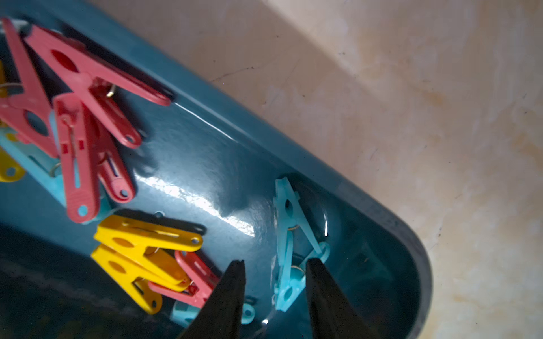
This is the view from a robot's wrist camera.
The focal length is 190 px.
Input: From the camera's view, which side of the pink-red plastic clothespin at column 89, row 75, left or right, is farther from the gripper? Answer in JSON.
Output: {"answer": "left"}
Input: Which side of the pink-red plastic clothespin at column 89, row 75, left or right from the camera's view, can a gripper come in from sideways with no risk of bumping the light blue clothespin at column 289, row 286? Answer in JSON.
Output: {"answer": "left"}
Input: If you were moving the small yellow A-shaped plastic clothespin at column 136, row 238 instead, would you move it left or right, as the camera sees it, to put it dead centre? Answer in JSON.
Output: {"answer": "right"}
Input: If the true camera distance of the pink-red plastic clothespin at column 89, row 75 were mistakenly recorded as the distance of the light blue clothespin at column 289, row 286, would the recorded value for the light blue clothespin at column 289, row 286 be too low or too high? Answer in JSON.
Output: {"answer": "too low"}
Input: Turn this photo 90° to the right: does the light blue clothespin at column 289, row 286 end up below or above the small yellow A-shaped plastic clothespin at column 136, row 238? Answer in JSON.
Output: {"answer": "below"}
